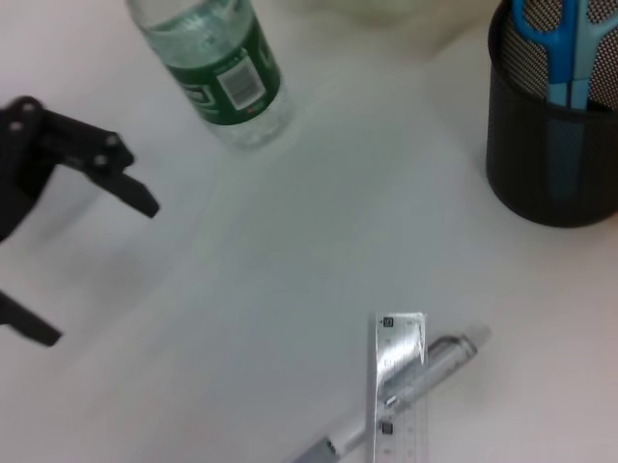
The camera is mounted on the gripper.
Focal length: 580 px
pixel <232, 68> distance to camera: 320mm
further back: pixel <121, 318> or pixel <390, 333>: Pixel <121, 318>
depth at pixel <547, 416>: 271mm
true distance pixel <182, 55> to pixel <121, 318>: 156mm
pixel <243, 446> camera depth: 297mm
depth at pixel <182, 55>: 306mm
